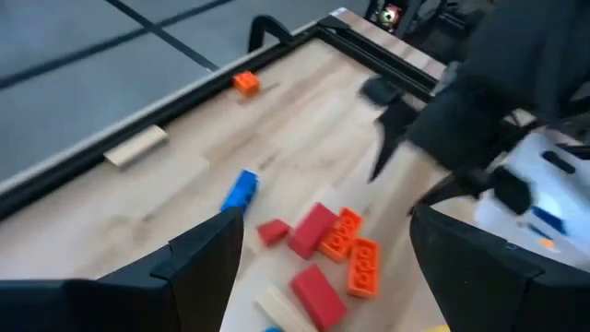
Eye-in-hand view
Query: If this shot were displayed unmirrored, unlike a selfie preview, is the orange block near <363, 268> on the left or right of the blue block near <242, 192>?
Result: Right.
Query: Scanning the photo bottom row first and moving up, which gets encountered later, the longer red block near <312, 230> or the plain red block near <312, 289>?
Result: The longer red block.
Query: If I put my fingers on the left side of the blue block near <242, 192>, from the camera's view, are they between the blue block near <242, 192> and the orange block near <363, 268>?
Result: No.
